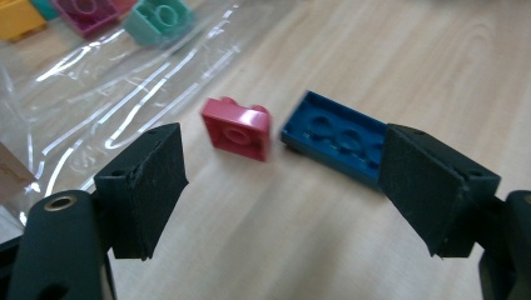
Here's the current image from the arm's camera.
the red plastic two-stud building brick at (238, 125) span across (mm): 32
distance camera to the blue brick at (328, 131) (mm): 141
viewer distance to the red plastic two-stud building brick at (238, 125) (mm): 122
